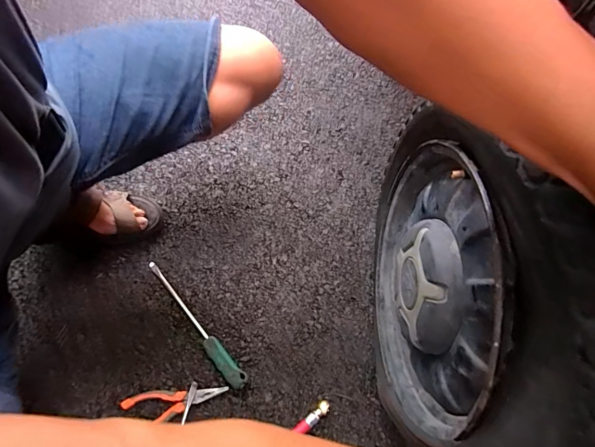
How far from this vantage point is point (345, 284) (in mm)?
654

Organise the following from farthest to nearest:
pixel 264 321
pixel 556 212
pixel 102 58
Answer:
pixel 264 321, pixel 102 58, pixel 556 212

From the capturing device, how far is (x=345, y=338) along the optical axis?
60.8 centimetres

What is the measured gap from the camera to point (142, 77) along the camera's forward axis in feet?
1.481

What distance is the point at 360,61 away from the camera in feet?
3.092

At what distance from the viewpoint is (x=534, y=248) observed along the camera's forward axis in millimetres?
244

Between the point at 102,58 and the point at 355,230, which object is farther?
the point at 355,230

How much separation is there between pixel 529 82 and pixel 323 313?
0.523m

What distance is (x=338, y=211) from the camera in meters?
0.728

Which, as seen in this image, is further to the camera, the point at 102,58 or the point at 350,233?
the point at 350,233

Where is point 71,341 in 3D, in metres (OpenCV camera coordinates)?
(-0.369, 0.193, 0.577)

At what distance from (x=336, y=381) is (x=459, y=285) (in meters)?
0.321

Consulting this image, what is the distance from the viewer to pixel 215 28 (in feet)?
1.539

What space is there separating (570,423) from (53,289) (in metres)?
0.716

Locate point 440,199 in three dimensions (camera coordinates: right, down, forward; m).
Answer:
(0.163, -0.027, 0.402)

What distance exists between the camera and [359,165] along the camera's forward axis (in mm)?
788

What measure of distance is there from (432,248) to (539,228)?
140 millimetres

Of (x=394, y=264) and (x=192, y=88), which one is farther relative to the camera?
(x=394, y=264)

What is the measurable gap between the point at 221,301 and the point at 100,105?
0.359 meters

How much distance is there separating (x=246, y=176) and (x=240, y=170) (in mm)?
19

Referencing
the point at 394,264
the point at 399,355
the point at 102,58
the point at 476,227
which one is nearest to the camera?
the point at 476,227

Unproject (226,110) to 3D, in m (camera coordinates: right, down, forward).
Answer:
(-0.103, -0.163, 0.510)

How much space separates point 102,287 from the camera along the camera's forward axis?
2.059ft
